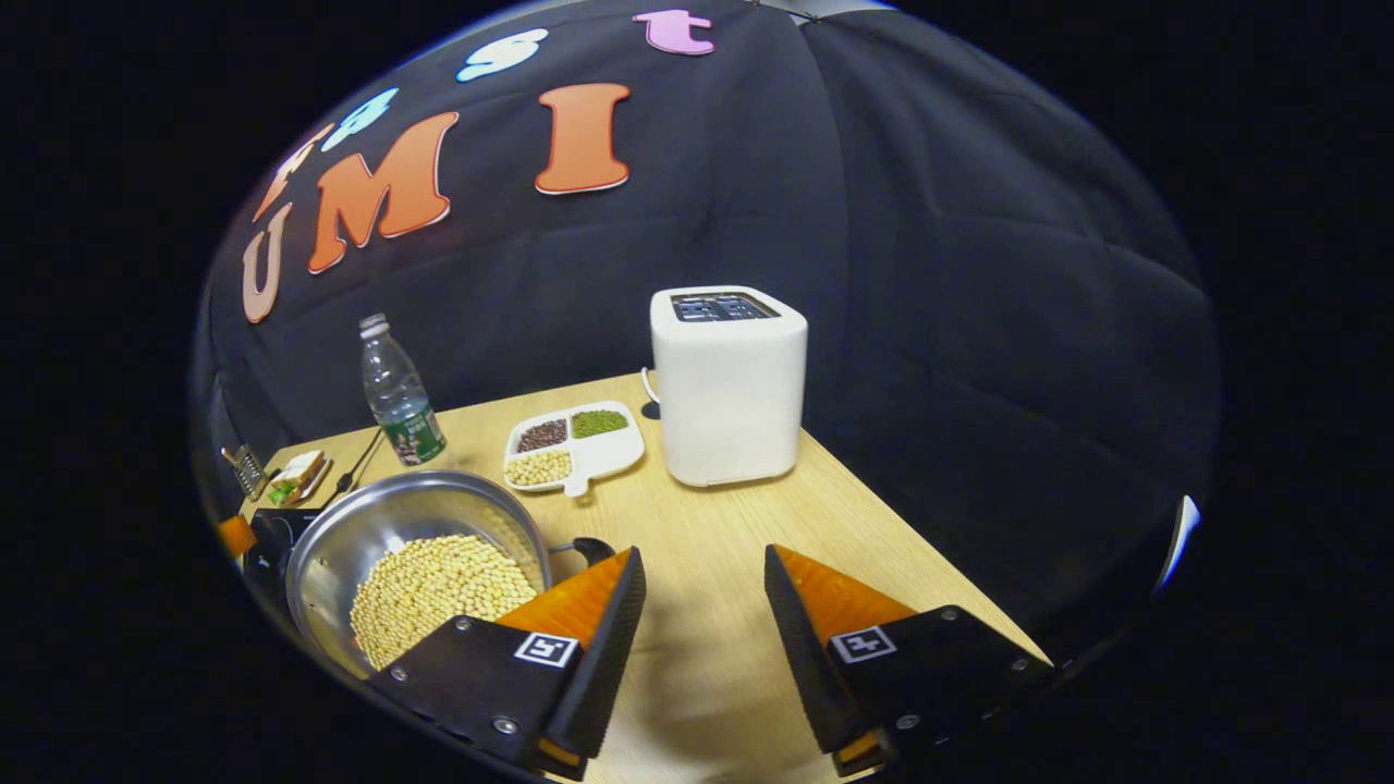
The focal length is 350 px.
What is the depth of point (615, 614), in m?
0.09
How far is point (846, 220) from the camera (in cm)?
63.3
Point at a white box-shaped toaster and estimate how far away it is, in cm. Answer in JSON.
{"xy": [728, 381], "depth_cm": 25.3}
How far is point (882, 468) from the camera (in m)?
0.68
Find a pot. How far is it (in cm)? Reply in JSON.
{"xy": [414, 523], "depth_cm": 22.0}
